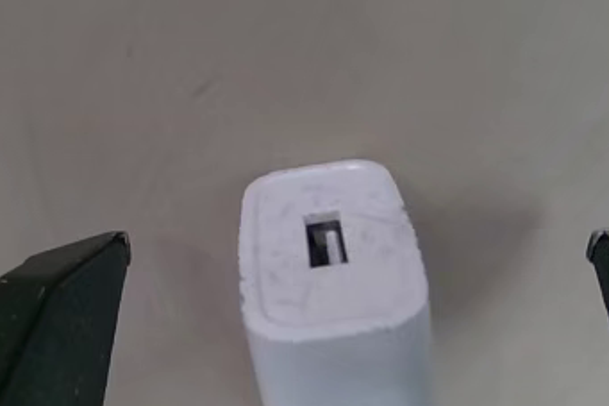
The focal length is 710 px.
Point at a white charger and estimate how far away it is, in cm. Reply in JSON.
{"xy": [347, 381], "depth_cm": 8.5}
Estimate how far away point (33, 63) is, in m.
0.097
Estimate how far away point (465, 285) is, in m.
0.117
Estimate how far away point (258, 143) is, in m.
0.105
